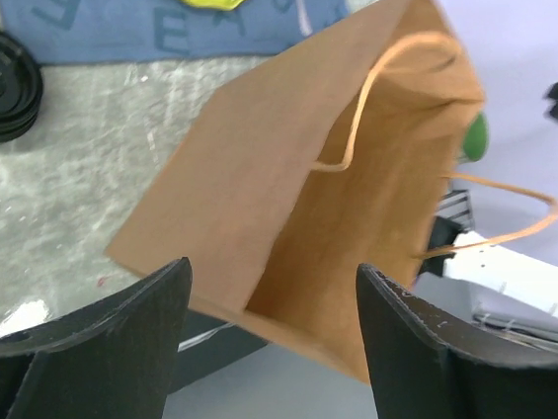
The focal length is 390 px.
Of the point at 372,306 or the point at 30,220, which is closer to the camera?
the point at 372,306

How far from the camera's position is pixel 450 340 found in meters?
0.074

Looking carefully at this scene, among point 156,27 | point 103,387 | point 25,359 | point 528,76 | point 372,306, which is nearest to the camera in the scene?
point 25,359

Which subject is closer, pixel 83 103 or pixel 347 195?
pixel 347 195

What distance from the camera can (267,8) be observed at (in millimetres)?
568

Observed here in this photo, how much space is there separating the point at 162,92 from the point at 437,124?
326 mm

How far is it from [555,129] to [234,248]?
0.701 meters

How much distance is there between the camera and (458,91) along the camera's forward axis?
33.0cm

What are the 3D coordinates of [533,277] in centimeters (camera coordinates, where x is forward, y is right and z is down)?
(48.6, 33.0, 8.8)

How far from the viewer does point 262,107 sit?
1.073 feet

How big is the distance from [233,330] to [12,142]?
33.9cm

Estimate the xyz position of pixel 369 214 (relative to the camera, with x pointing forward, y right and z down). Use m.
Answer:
(0.356, 0.084, 0.005)

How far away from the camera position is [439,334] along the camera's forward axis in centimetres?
7.8

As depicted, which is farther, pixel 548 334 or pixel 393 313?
pixel 548 334

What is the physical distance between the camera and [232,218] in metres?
0.254

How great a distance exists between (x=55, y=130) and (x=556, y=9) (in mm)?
777

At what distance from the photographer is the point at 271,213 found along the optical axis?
0.226 metres

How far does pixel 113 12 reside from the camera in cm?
45.3

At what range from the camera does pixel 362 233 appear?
1.155 feet

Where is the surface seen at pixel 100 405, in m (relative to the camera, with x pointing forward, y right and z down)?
(0.079, -0.037, 0.041)

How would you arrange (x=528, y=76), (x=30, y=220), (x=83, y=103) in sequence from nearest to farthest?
(x=30, y=220), (x=83, y=103), (x=528, y=76)

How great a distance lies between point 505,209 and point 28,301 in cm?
83.0

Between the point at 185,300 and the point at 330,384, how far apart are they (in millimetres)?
552
